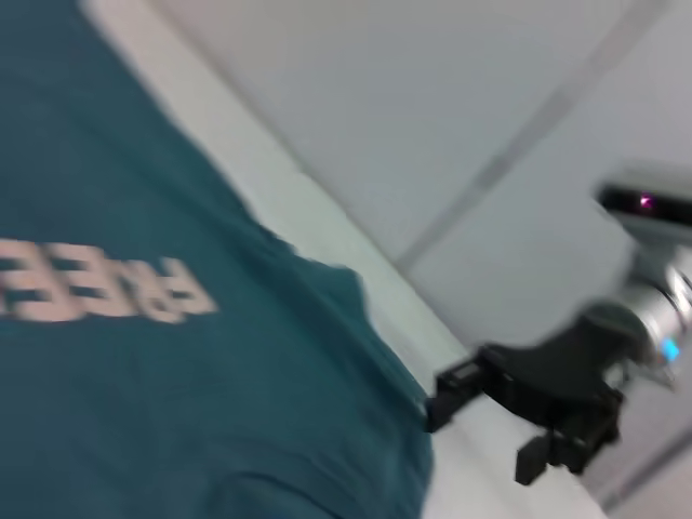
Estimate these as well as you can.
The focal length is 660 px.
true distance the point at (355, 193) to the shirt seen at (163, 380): 590 millimetres
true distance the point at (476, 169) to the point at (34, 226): 593 millimetres
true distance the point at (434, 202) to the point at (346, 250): 153 millimetres
